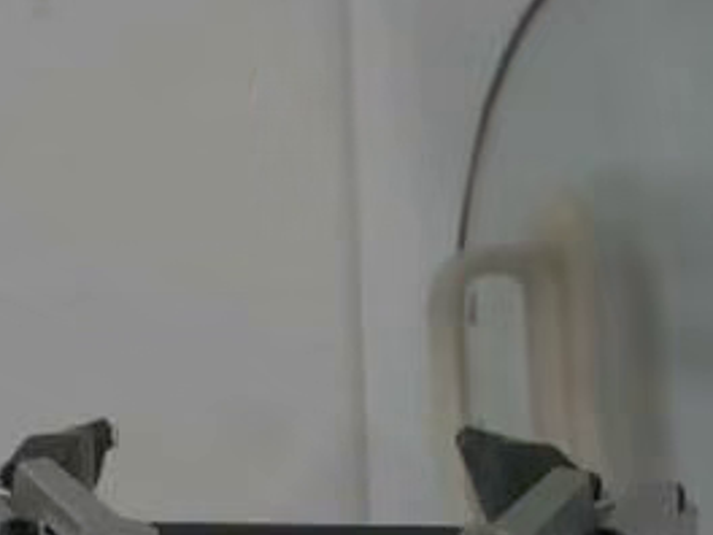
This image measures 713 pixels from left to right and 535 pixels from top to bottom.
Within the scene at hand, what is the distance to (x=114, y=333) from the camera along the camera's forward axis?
0.564 m

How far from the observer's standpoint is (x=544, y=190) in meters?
0.352

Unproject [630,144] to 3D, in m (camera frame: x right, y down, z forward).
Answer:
(0.087, -0.040, 0.297)

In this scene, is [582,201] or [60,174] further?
[60,174]

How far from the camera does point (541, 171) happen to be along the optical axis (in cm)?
35.3

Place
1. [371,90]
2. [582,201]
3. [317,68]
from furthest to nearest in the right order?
[317,68] > [371,90] > [582,201]

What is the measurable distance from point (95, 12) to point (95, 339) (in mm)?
210

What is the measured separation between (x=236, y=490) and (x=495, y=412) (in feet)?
0.802

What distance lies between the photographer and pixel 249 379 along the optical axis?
0.589 metres

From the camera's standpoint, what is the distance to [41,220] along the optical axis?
21.55 inches

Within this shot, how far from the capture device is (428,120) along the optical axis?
17.97 inches

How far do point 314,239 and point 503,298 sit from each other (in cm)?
22.5

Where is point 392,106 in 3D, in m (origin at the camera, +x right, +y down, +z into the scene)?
(0.019, -0.091, 0.506)

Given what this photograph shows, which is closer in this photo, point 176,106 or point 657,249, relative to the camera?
point 657,249

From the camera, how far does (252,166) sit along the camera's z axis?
22.86 inches

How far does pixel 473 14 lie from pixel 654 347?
0.580ft

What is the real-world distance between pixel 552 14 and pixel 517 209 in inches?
3.19

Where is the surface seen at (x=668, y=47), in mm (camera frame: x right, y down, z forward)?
(92, -66, 275)

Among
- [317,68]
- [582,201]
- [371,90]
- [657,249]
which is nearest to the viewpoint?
[657,249]

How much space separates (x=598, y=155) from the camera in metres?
0.316

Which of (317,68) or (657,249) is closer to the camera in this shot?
(657,249)

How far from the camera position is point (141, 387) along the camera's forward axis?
0.571m

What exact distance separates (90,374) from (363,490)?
0.198 meters
